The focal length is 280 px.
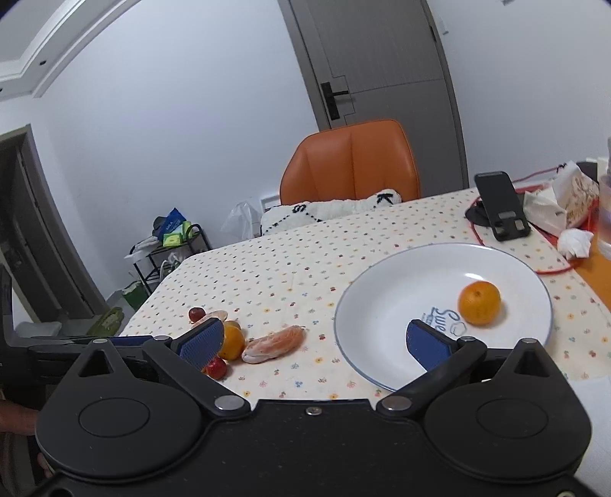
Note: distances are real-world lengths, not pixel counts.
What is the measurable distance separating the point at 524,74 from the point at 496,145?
1.581 ft

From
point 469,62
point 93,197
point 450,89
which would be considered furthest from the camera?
point 93,197

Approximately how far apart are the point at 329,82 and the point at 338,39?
0.285m

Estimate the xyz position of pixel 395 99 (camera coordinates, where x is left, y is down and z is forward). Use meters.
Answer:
(-0.484, -0.911, 1.477)

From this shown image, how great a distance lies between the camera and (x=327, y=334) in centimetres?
30.0

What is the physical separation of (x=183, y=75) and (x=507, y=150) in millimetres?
1942

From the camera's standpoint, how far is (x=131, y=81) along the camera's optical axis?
1.466 metres

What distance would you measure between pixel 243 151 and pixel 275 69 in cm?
56.5

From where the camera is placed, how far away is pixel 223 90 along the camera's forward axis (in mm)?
1523

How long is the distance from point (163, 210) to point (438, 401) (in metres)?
2.242

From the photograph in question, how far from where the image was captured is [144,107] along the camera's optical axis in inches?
61.65

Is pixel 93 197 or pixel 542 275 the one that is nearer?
pixel 542 275

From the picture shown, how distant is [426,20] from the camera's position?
3.904 ft

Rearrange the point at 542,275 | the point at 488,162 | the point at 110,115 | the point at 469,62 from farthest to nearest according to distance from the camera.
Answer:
the point at 110,115
the point at 488,162
the point at 469,62
the point at 542,275

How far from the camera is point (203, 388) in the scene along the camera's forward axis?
0.060 metres

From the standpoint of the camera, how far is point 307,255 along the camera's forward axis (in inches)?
18.87

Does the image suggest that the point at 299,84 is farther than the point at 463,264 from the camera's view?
Yes

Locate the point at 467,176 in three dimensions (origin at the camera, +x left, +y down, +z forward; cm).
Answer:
(-100.1, -50.5, 163.2)

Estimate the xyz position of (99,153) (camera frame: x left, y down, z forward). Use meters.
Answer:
(1.753, -0.807, 1.728)

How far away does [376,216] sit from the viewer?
538 millimetres

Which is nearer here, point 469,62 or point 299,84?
point 469,62

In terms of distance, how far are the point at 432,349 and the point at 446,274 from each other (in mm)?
220

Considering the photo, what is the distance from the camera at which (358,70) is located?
1409 mm
